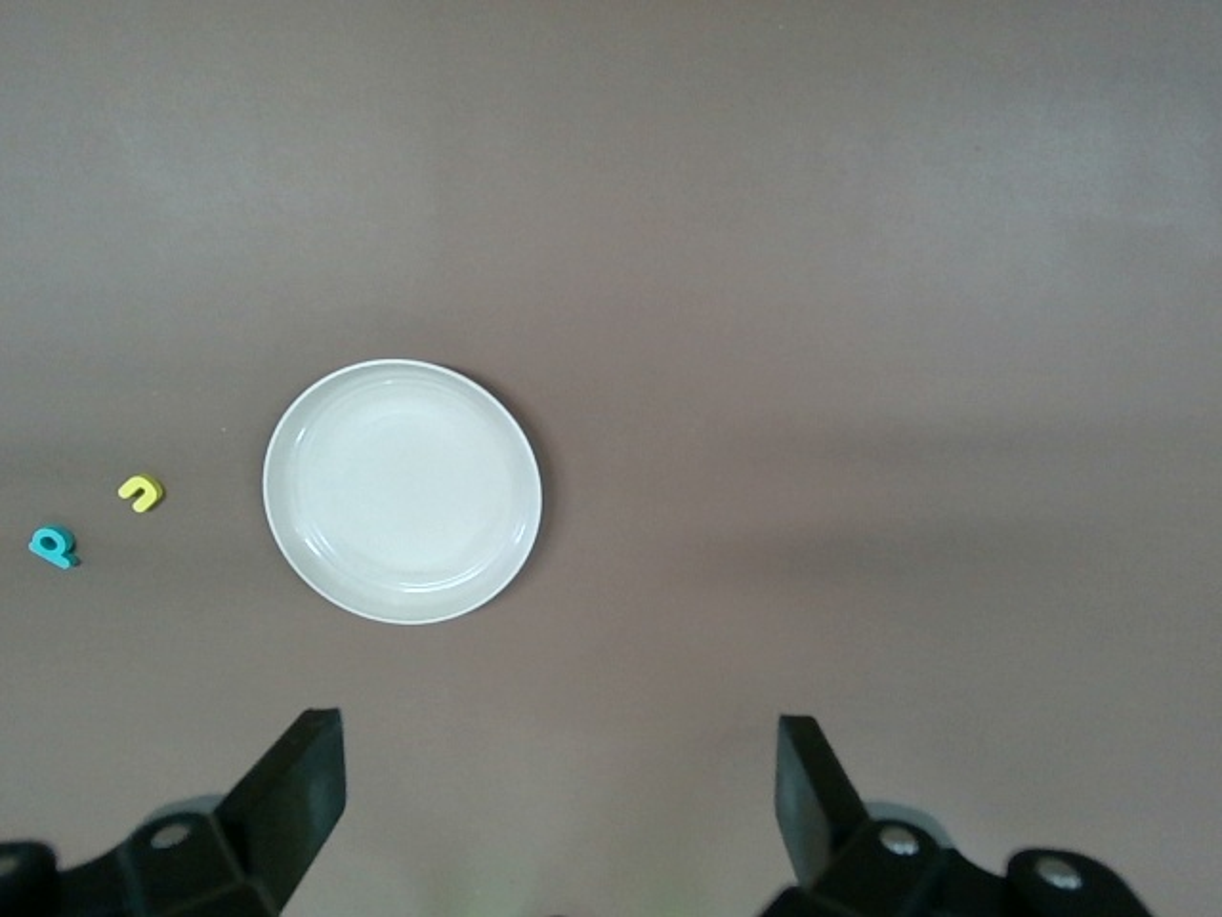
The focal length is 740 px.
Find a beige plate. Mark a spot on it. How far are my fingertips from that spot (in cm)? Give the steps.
Where the fingertips would meet: at (567, 730), depth ≈ 16.4 cm
Beige plate: at (405, 491), depth ≈ 55.1 cm
Ahead = object depth - fingertip depth = 55.1 - 16.4 = 38.7 cm
Right of the fingertips ≈ -14.6 cm
Down from the fingertips ≈ -3.7 cm
Straight-line distance = sqrt(ahead^2 + right^2 + down^2) = sqrt(38.7^2 + (-14.6)^2 + (-3.7)^2) = 41.5 cm
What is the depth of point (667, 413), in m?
0.547
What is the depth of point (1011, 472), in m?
0.566
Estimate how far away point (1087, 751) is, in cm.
62.8
